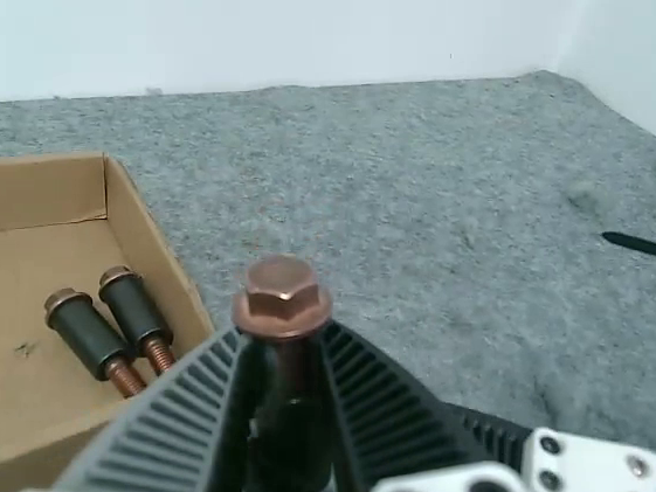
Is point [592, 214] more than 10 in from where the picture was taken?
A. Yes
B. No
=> A
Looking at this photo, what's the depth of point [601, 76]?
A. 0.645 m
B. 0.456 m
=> A
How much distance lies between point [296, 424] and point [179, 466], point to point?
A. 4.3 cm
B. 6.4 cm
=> A
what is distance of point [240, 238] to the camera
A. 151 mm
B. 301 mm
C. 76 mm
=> B
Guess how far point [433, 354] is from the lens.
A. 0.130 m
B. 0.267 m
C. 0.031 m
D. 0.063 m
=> B
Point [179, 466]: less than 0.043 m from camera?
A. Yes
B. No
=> B
